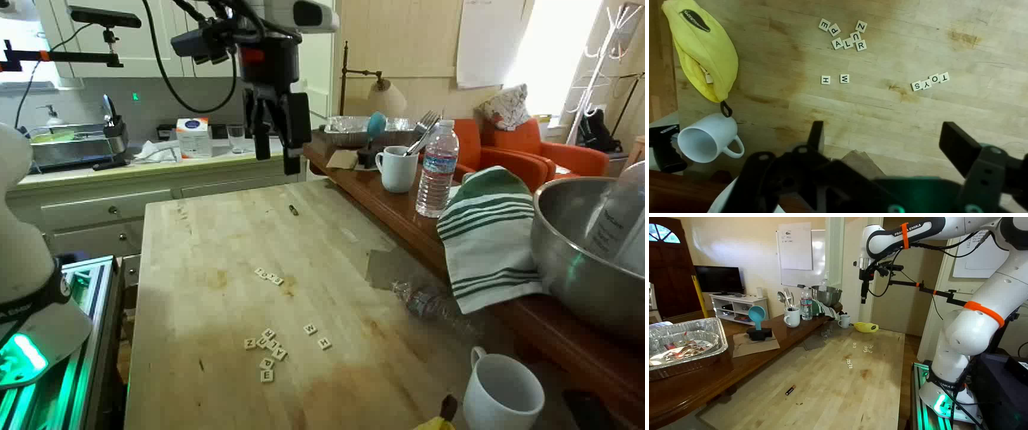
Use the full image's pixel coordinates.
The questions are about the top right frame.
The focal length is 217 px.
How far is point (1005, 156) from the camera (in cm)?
11.1
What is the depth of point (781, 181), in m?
0.111
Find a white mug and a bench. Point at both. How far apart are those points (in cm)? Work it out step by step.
White mug: pixel (721, 127), depth: about 46.8 cm
Bench: pixel (886, 112), depth: about 49.0 cm
Offset across the image: about 36.0 cm
Depth offset = 49.0 - 46.8 = 2.2 cm
Total distance = sqrt(offset across the image^2 + depth offset^2) = sqrt(36.0^2 + 2.2^2) = 36.1 cm
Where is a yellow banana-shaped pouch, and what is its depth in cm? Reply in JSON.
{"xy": [708, 53], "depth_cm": 38.2}
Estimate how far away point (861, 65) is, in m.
0.456
